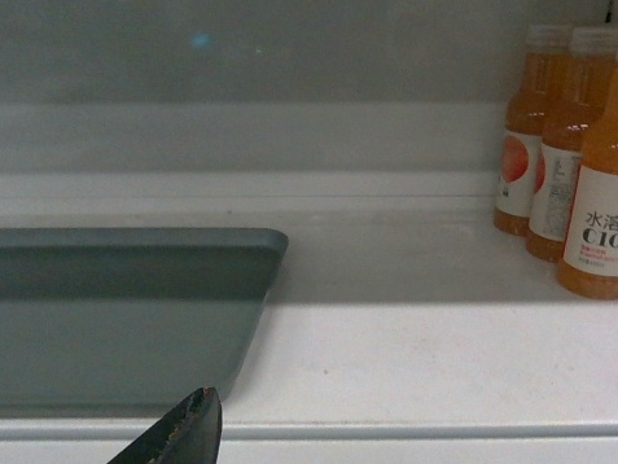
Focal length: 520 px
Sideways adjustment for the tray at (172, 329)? Around 16.5 cm left.
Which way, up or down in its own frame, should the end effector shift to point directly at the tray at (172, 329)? You'd move down.
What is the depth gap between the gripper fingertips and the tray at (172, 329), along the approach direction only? 23.1 cm in the pointing direction.
